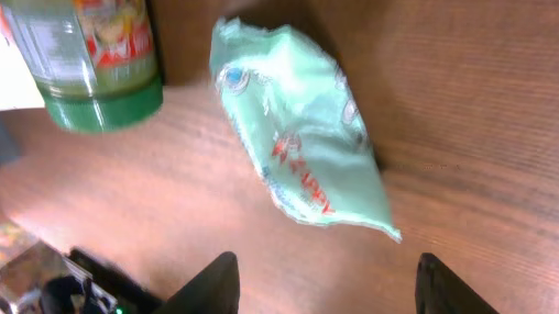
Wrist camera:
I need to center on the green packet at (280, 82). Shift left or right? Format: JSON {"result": "left"}
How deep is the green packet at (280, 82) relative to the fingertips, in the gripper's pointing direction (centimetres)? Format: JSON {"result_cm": 8.4}
